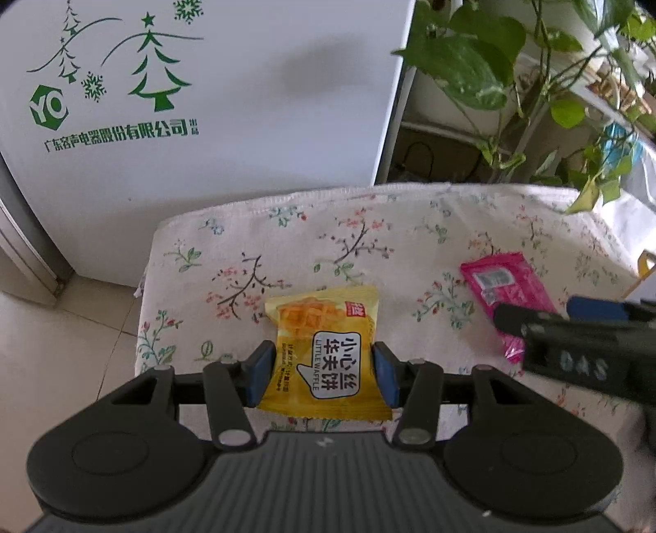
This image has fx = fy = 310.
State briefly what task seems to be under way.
Picking up a packaged snack

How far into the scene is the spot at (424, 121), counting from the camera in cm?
46.5 cm

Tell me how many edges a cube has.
12 edges

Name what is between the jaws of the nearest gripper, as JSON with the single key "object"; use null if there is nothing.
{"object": "yellow snack packet"}

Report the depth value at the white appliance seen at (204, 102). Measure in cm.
19.6 cm

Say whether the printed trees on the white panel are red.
No, they're green.

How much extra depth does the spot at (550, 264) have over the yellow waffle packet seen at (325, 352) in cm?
8.8 cm

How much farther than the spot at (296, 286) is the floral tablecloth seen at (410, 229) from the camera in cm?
4.3 cm

